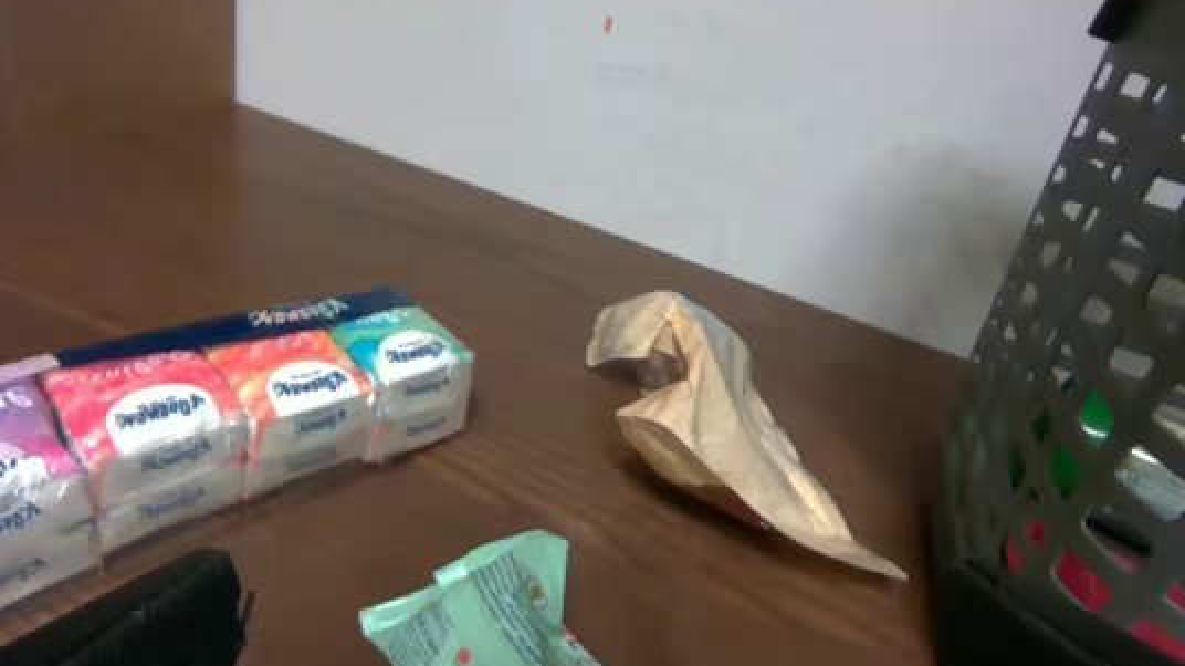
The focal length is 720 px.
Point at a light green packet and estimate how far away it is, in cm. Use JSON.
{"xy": [474, 638], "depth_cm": 23.5}
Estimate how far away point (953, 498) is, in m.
0.361
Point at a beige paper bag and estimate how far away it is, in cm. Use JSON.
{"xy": [704, 432], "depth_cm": 34.3}
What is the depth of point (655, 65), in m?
0.570
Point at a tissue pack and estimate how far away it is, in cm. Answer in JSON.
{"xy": [301, 388], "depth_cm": 29.5}
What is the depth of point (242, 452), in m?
0.281
